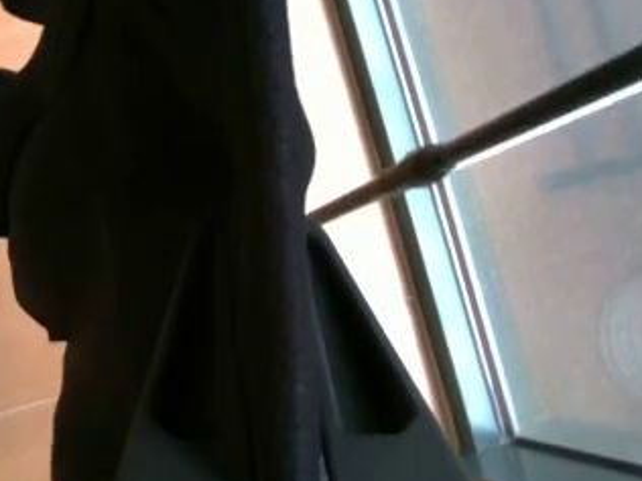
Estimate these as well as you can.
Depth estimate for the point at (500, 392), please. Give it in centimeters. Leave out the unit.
145.9

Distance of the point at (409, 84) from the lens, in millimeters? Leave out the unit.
1440

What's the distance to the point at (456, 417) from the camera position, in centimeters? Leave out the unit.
143.1

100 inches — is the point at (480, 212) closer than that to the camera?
yes

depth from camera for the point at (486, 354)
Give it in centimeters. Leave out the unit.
146.9

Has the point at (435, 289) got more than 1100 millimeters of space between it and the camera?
yes

